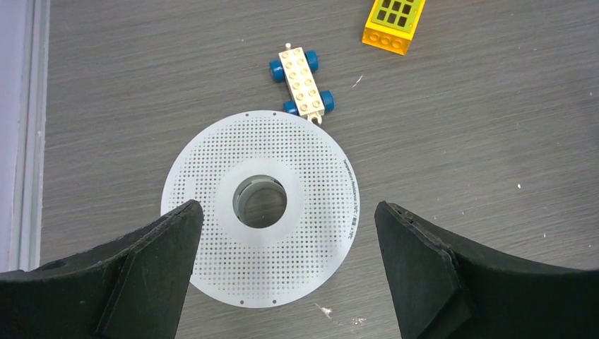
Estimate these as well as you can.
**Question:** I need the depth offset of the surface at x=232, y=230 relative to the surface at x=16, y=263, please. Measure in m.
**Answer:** -0.064 m

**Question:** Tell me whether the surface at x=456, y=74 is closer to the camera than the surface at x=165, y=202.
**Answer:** no

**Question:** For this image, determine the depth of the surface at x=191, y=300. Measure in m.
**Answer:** 0.341 m

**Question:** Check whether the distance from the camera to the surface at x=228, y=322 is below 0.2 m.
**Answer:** no

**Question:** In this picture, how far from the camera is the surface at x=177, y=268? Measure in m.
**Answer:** 0.114 m

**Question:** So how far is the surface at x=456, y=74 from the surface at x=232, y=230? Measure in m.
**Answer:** 0.359 m

